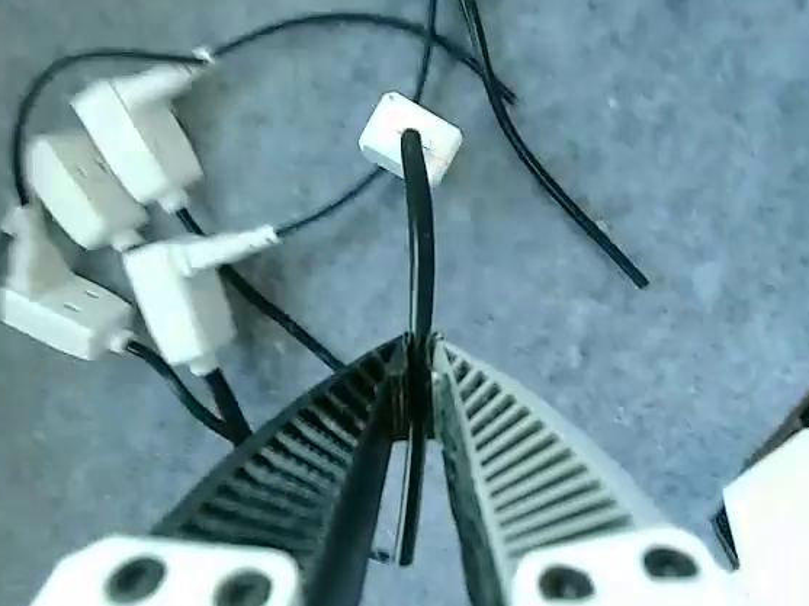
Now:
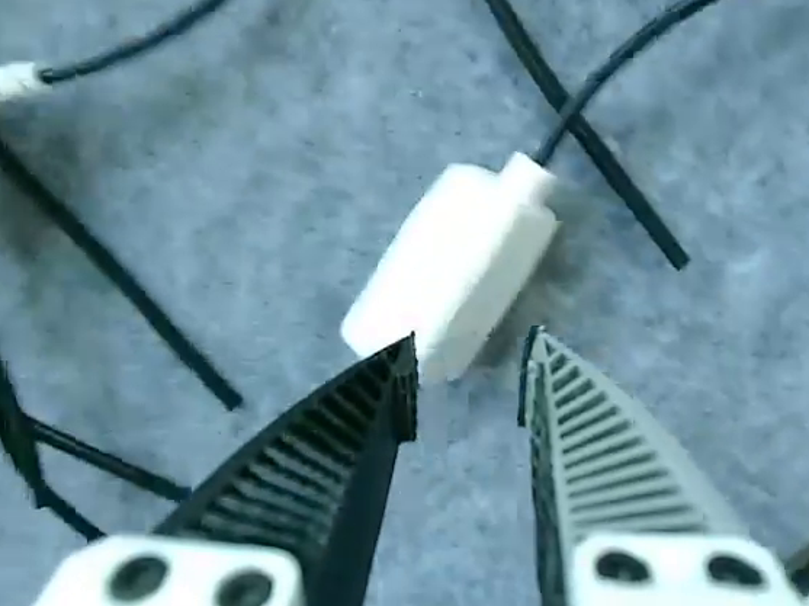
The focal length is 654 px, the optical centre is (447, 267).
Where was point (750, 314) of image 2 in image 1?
[720, 299]
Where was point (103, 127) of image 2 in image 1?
[295, 251]
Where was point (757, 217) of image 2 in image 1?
[711, 240]
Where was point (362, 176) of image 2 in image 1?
[465, 255]
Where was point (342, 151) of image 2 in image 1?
[450, 242]
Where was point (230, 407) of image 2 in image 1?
hidden
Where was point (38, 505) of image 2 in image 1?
hidden
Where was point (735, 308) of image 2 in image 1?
[711, 297]
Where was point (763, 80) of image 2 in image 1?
[697, 162]
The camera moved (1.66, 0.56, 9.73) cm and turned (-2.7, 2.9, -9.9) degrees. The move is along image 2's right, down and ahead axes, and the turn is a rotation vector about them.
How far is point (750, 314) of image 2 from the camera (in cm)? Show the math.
In image 1: (720, 299)
Lens distortion: small
With the camera's turn undone = (720, 299) rotated by (2.7, -2.9, 9.9) degrees = (675, 311)
Disparity in x = 675 - 750 = -75 px
Pixels from centre = 675 - 447 = 228 px
Depth = (focal length * move right - pixels from centre * move ahead) / disparity = (654 * 1.66 - 228 * 9.73) / (-75) = (1085.64 - 2218.44) / (-75) = -1132.8 / (-75) = 15.1 cm
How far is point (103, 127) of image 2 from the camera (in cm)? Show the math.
In image 1: (295, 251)
Lens distortion: small
With the camera's turn undone = (295, 251) rotated by (2.7, -2.9, 9.9) degrees = (267, 191)
Disparity in x = 267 - 103 = 164 px
Pixels from centre = 267 - 447 = -180 px
Depth = (focal length * move right - pixels from centre * move ahead) / disparity = (654 * 1.66 - (-180) * 9.73) / 164 = (1085.64 - (-1751.4)) / 164 = 2837.04 / 164 = 17.3 cm
